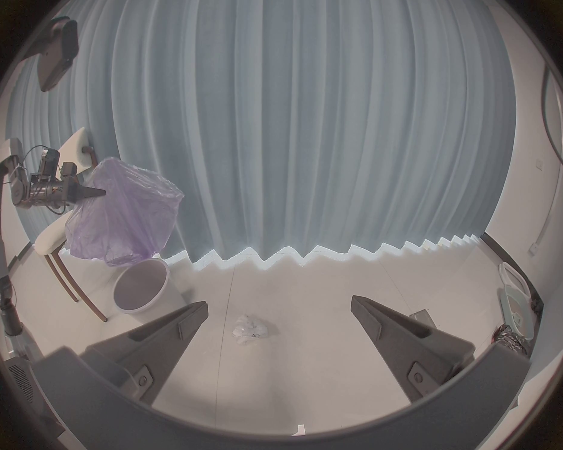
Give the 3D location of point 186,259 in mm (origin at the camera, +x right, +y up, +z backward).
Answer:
(-540, -193, -788)

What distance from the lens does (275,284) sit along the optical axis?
68.2cm

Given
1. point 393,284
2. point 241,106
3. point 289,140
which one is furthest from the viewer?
point 393,284

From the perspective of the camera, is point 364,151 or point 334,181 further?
point 334,181

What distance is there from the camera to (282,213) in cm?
68.6

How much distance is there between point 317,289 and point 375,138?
0.662m

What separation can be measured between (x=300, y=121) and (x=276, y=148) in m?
0.124

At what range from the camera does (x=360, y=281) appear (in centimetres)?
67.9

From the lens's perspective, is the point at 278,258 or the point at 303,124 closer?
the point at 303,124

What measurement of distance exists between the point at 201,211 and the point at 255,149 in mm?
386

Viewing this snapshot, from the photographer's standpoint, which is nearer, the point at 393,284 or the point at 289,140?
the point at 289,140

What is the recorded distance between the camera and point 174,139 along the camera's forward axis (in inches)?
18.54

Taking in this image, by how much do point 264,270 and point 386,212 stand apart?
658 millimetres

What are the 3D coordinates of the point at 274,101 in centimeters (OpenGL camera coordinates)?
(-2.3, 39.6, -42.3)

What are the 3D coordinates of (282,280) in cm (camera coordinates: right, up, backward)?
(0.5, -25.9, -69.9)

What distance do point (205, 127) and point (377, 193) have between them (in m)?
0.714

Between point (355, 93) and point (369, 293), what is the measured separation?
31.50 inches

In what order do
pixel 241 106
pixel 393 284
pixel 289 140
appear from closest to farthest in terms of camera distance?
pixel 241 106 < pixel 289 140 < pixel 393 284

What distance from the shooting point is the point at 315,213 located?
667 millimetres

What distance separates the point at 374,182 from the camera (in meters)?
0.578

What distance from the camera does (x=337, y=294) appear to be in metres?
0.633

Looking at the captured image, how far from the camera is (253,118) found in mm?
425

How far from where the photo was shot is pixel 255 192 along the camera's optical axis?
1.886ft
